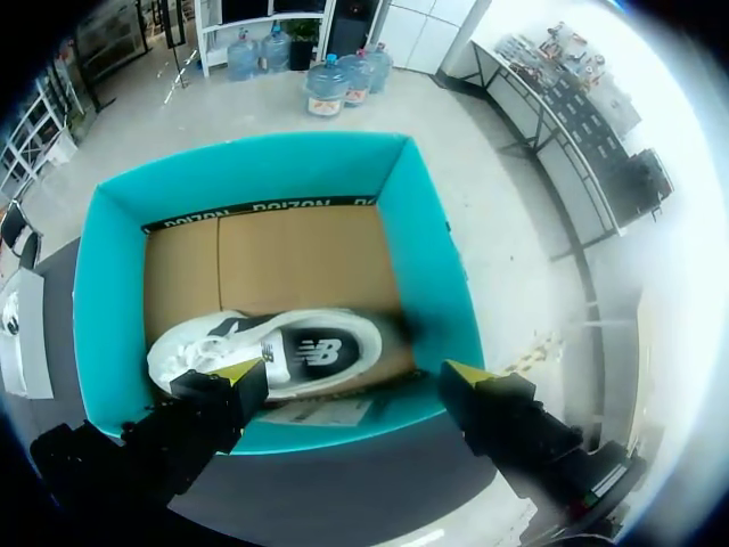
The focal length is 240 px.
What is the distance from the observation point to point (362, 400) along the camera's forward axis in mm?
241

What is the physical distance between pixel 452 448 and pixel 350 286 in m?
0.32

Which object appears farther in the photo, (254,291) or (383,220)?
(383,220)

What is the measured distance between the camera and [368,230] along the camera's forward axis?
366 mm

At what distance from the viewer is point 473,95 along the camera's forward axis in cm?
204.8

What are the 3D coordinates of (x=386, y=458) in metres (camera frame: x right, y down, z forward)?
(0.044, 0.271, 0.280)

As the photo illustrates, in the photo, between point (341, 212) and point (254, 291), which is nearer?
point (254, 291)

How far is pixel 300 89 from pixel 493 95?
237.6cm

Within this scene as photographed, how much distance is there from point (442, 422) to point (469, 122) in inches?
98.51

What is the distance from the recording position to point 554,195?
6.066 ft

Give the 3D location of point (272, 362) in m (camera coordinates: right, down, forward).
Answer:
(-0.078, 0.080, 0.203)

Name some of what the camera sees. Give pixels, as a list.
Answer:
- teal shoebox (115, 262)

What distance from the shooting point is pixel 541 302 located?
142.1cm

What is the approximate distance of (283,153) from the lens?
0.23 m

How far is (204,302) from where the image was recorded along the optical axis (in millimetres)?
288

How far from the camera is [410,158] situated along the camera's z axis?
0.25 meters

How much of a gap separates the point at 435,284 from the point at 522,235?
1791 millimetres

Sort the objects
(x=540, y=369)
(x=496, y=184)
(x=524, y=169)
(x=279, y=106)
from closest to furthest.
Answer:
(x=540, y=369)
(x=279, y=106)
(x=496, y=184)
(x=524, y=169)
